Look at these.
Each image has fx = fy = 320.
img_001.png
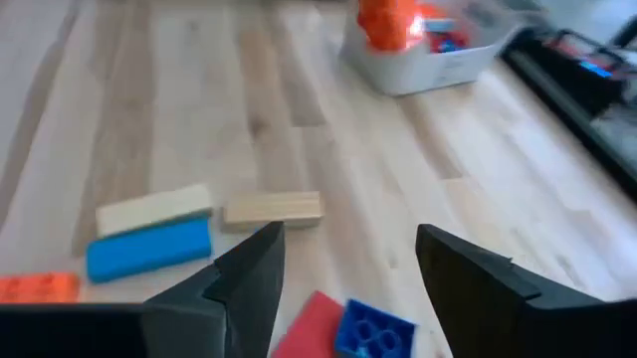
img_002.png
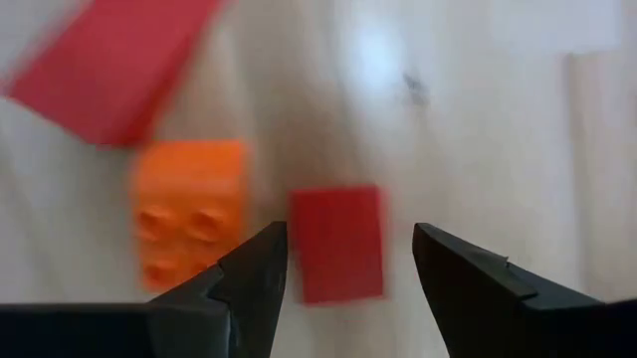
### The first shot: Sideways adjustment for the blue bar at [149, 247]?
12.8 cm left.

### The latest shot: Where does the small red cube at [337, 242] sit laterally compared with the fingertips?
0.6 cm left.

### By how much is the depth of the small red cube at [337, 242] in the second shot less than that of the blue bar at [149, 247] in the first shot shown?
11.0 cm.

